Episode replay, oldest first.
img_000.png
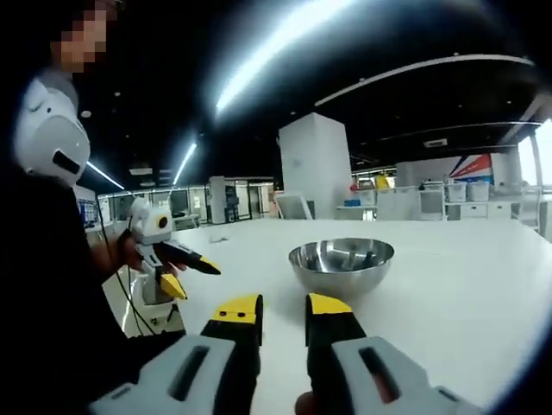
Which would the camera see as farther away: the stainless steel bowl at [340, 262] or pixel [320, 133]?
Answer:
Pixel [320, 133]
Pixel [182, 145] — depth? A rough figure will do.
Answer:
4.1 metres
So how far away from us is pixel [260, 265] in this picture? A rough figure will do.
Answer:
0.5 metres
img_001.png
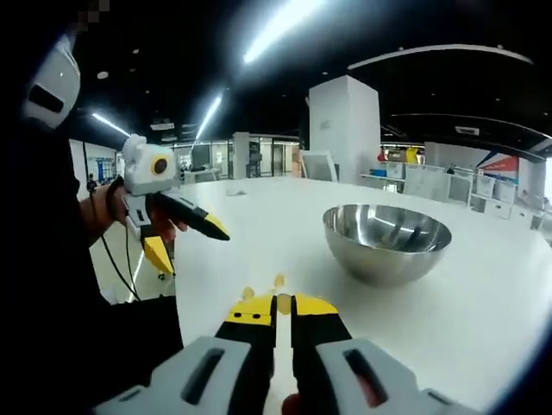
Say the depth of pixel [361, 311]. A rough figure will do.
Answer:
0.2 metres
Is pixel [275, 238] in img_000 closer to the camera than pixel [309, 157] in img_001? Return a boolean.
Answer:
True
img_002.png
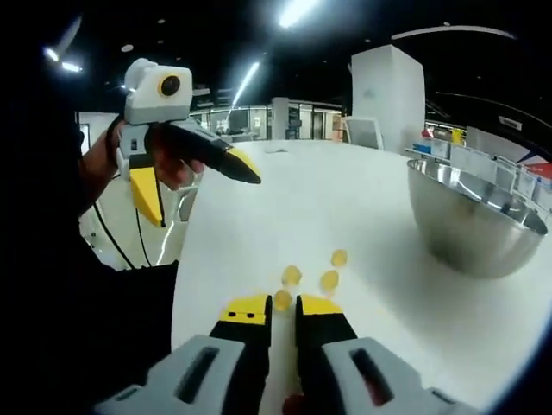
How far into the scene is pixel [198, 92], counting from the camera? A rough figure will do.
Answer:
5.0 metres
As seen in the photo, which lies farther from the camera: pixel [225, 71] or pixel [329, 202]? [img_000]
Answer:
Pixel [329, 202]
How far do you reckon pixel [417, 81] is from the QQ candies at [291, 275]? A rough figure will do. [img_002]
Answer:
3.9 metres
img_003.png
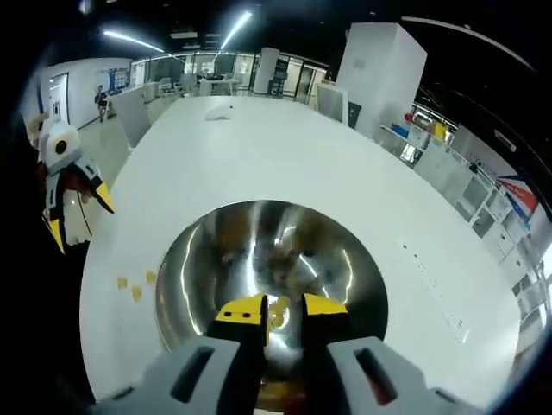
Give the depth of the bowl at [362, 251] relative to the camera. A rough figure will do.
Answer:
0.2 metres
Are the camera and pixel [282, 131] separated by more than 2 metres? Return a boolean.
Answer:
False
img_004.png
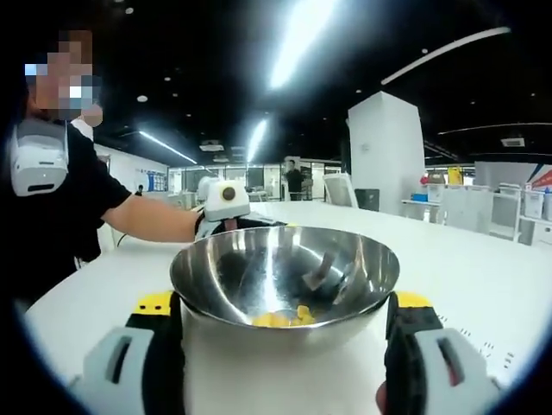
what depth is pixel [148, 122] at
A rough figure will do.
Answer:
3.3 metres
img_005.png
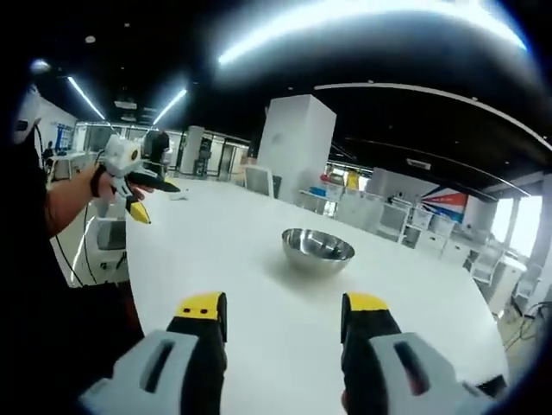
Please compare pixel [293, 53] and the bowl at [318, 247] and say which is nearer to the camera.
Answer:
The bowl at [318, 247]
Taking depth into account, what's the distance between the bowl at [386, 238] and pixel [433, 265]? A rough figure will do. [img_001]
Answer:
0.1 metres
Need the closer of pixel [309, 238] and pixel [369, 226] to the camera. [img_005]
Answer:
Pixel [309, 238]
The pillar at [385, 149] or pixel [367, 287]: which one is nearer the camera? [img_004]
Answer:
Pixel [367, 287]
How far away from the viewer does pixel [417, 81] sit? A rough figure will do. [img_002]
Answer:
2.0 metres
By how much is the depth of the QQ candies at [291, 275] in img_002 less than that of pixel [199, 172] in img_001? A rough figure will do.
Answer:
5.2 metres
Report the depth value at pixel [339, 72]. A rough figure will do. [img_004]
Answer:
2.2 metres
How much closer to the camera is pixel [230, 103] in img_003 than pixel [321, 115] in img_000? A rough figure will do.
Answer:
2.3 metres
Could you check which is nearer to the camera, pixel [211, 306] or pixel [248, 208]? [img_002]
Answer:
Pixel [211, 306]
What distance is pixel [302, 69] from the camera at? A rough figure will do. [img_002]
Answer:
3.7 metres
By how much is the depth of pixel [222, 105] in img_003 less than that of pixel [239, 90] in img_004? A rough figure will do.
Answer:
1.8 metres
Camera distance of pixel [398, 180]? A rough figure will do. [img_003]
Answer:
0.6 metres
